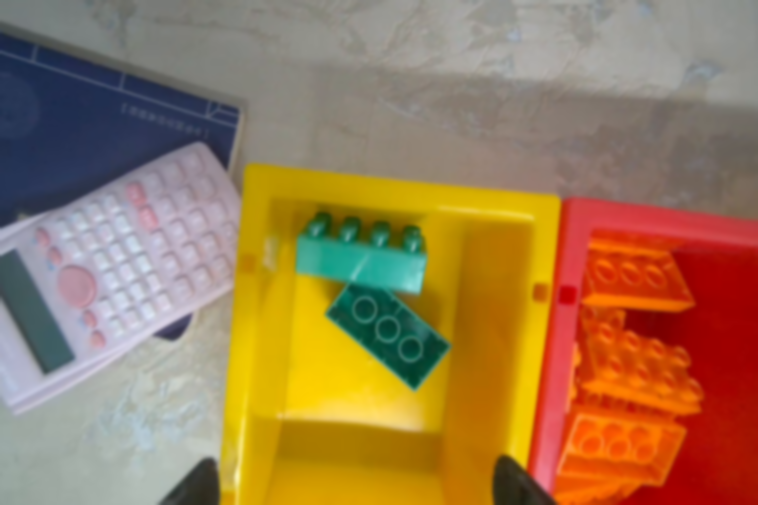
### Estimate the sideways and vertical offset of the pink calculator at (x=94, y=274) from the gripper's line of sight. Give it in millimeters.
Left by 136 millimeters and up by 5 millimeters

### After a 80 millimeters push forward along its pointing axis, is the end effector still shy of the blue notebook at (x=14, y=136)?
Yes

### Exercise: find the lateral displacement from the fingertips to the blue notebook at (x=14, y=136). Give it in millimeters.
Left by 188 millimeters

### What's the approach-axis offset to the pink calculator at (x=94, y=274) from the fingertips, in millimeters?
About 104 millimeters

